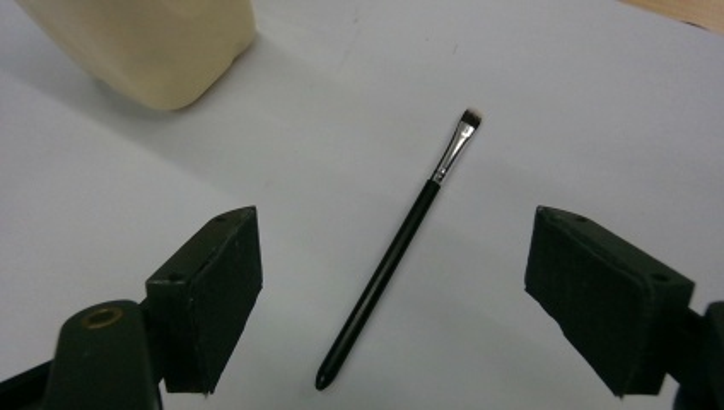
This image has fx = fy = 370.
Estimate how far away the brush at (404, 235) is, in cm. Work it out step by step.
Actual size ≈ 15.5 cm
Endpoints: (317, 389), (475, 113)
Size in the image = √((475 − 317)² + (389 − 113)²) = 318 px
Distance = focal length × actual size / size in the image = 370 × 15.5 / 318 = 18.0 cm
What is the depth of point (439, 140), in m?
0.193
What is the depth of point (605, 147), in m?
0.192
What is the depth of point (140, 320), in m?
0.063
